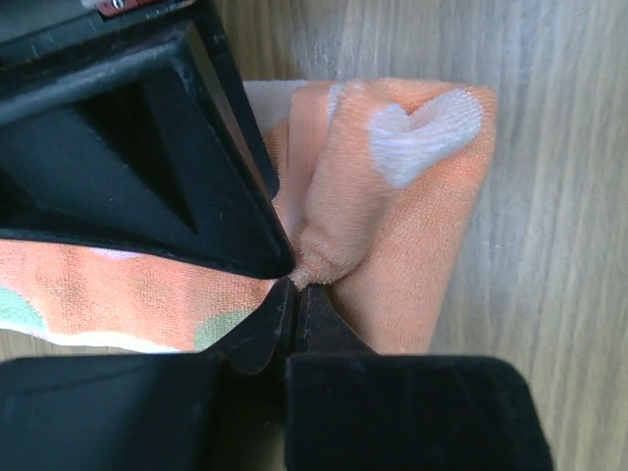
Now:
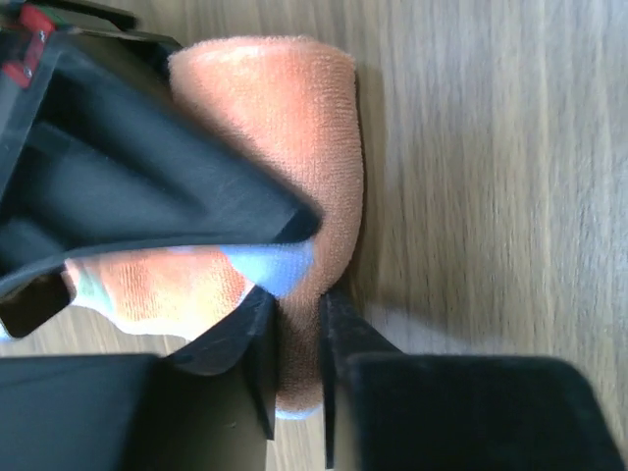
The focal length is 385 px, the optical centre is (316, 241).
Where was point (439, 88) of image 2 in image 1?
[608, 124]
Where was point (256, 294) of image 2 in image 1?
on the gripper
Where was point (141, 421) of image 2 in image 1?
on the gripper
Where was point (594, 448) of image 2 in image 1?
on the gripper
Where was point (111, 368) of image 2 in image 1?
on the gripper
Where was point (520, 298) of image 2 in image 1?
out of view
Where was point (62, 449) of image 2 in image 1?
on the gripper
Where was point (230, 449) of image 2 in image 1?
on the gripper
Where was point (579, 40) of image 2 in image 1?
out of view
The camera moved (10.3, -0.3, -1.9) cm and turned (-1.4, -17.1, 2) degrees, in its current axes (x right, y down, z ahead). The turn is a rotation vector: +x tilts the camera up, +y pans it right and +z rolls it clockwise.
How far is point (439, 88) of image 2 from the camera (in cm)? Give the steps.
Same point in image 1: (608, 124)
Lens distortion: small
With the camera's turn undone = (608, 124) rotated by (1.4, 17.1, -2) degrees = (849, 52)
Parallax in x = 849 − 439 = 410 px
Pixels from centre = 849 − 316 = 533 px
Depth = (focal length × move right − pixels from centre × move ahead) ÷ parallax = (385 × 10.3 − 533 × (-1.9)) ÷ 410 = (3965.5 − (-1012.7)) ÷ 410 = 4978.2 ÷ 410 = 12.1 cm
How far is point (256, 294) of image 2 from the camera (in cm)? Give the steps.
Same point in image 1: it moves with the camera, so can't triangulate
Depth by eye ≈ 11.9 cm
